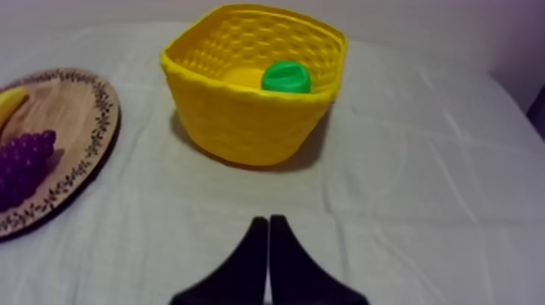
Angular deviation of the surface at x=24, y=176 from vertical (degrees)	19
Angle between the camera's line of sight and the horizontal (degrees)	45
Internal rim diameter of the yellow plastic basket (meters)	0.215
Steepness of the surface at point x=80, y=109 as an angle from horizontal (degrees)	10
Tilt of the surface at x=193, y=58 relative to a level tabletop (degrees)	80
